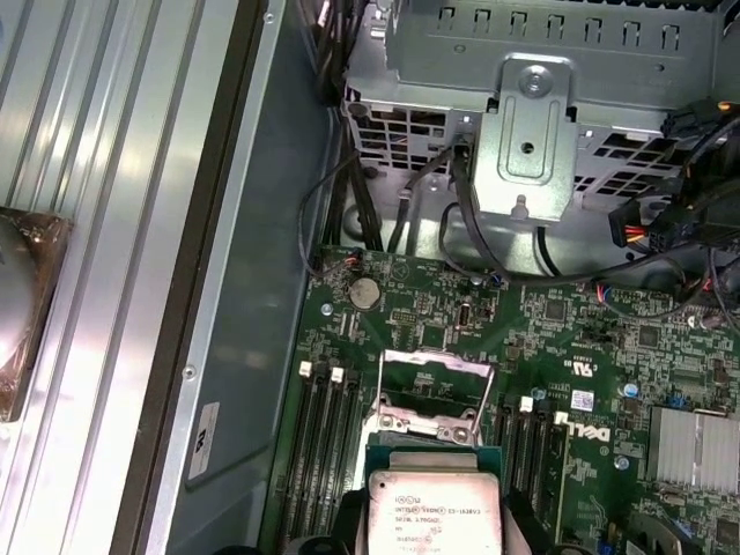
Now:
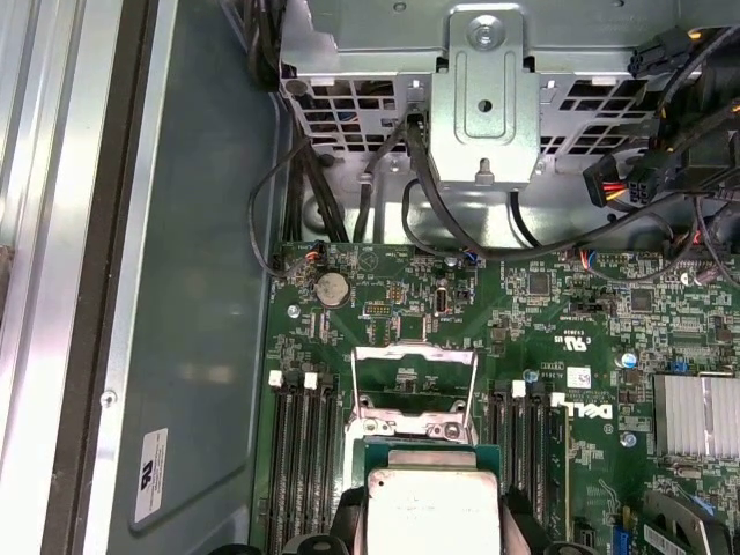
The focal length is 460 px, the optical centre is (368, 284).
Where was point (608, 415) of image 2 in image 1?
[606, 438]
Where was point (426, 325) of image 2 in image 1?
[446, 336]
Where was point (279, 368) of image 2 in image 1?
[308, 359]
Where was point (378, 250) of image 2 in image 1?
[410, 262]
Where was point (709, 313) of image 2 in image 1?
[710, 356]
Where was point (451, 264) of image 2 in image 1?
[476, 283]
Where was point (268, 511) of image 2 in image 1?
[285, 488]
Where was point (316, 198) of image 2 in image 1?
[357, 206]
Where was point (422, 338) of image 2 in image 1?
[442, 347]
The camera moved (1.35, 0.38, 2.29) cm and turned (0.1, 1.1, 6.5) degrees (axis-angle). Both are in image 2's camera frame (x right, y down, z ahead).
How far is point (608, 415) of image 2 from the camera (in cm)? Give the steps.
Match in image 1: (606, 438)
Lens distortion: small
Without the rotation = (606, 438) rotated by (-0.1, -1.1, -6.5) degrees = (611, 410)
Disparity in y = 410 - 415 = -5 px, too small to triangulate
Depth: about 25.9 cm
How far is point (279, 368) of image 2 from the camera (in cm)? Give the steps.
Match in image 1: (308, 359)
Lens distortion: small
Without the rotation = (308, 359) rotated by (-0.1, -1.1, -6.5) degrees = (308, 367)
Disparity in x = 308 - 279 = 29 px
Pixels from centre = 308 - 368 = -60 px
Depth = (focal length * move right - pixels from centre * move ahead) / disparity = (460 * 1.35 - (-60) * 2.29) / 29 = (621 - (-137.4)) / 29 = 758.4 / 29 = 26.2 cm
